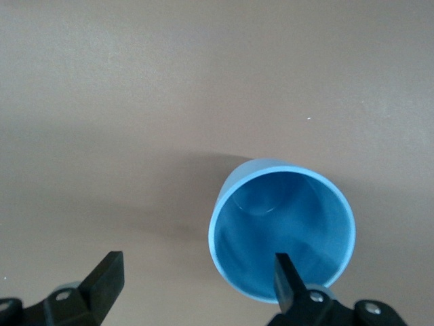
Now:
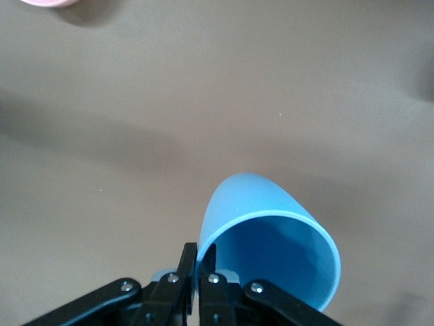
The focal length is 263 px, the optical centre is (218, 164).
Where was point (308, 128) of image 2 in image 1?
[361, 141]
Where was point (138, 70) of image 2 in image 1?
[54, 64]
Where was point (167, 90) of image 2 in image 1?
[107, 94]
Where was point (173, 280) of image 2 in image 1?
on the gripper
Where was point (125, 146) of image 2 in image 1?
[41, 197]
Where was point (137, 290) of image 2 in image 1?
on the gripper
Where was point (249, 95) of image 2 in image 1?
[251, 90]
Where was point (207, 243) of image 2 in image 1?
moved
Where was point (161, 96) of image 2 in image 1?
[97, 104]
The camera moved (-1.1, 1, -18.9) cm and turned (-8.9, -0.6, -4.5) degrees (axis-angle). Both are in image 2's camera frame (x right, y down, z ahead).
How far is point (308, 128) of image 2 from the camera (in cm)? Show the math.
In image 1: (361, 141)
Lens distortion: small
Without the rotation = (361, 141) rotated by (8.9, 0.6, 4.5) degrees = (371, 111)
Parallax in x = 371 - 308 = 63 px
Pixels from centre = 371 - 218 = 153 px
Depth = (focal length * move right - pixels from centre * move ahead) / parallax = (263 * (-1.1) - 153 * (-18.9)) / 63 = (-289.3 - (-2891.7)) / 63 = 2602.4 / 63 = 41.3 cm
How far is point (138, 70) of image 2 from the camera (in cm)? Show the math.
In image 1: (54, 64)
Lens distortion: small
Without the rotation = (54, 64) rotated by (8.9, 0.6, 4.5) degrees = (55, 1)
Parallax in x = 55 - 138 = -83 px
Pixels from centre = 55 - 218 = -163 px
Depth = (focal length * move right - pixels from centre * move ahead) / parallax = (263 * (-1.1) - (-163) * (-18.9)) / (-83) = (-289.3 - 3080.7) / (-83) = -3370 / (-83) = 40.6 cm
